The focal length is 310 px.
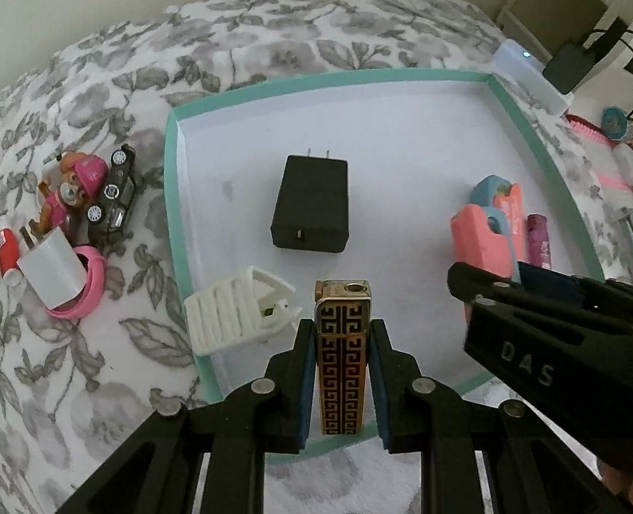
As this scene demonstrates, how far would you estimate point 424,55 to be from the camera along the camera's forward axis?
0.25 m

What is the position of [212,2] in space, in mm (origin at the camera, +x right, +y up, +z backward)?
(-143, 327, -276)

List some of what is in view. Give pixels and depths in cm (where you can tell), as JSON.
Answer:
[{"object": "white charger", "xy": [55, 269]}, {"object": "teal-rimmed white tray", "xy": [174, 187], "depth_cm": 17.0}, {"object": "toy car", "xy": [113, 199], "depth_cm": 16.5}, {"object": "black plug adapter", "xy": [313, 207], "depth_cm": 16.3}, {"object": "white clip", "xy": [236, 309], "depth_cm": 12.3}, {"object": "floral blanket", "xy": [67, 380]}]

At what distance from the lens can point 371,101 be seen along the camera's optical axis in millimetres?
224

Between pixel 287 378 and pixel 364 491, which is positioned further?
pixel 364 491

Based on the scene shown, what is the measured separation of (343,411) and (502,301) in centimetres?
7.9

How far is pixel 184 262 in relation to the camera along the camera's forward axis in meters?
0.16

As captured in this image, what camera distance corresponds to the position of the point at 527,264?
0.481ft

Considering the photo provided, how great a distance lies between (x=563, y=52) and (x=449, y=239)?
0.911 ft

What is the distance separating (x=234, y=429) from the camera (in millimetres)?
64

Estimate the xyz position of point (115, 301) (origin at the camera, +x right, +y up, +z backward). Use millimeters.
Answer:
(-135, -30, -170)

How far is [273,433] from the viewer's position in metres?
0.07

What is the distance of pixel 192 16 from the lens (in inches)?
10.43

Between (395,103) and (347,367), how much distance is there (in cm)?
21.2

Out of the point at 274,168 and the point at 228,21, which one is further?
the point at 228,21

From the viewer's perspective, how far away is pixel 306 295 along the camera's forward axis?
17.7cm

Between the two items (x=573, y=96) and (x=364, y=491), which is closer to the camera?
(x=364, y=491)

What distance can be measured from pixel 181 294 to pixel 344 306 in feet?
0.30
